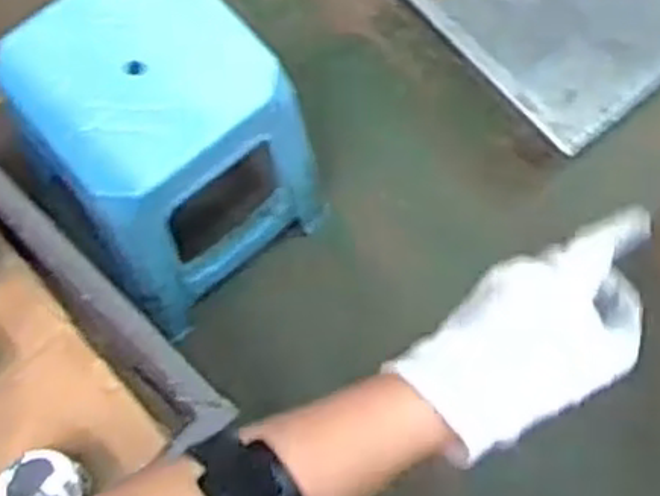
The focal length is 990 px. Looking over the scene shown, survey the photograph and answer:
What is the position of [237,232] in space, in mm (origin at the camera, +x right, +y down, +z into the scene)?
(-137, -23, 1456)

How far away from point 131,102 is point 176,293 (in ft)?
1.035

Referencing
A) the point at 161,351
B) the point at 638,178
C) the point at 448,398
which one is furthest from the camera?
the point at 638,178

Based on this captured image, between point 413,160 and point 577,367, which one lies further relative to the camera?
point 413,160

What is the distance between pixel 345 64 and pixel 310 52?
63mm

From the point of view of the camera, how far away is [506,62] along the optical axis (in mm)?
1485

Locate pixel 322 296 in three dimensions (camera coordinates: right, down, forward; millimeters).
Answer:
(-13, 78, 1610)

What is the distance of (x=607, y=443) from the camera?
1.536m

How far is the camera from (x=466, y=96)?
1677 mm

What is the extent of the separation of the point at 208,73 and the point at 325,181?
1.813 feet

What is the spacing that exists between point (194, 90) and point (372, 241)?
2.035ft

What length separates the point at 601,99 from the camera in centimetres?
149.9

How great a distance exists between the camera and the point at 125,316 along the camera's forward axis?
2.885 ft

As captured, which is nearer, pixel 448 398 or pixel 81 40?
pixel 448 398

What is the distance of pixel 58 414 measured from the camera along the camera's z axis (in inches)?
43.17

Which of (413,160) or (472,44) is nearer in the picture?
(472,44)

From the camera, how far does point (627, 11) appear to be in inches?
61.03

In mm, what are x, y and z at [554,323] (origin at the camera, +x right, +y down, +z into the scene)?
(112, 38, 495)

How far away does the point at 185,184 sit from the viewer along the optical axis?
46.32 inches

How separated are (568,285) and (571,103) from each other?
1051 millimetres

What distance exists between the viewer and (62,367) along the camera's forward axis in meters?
1.110

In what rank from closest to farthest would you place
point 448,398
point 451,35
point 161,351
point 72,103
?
point 448,398 → point 161,351 → point 72,103 → point 451,35

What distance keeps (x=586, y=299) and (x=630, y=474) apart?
115.4 cm
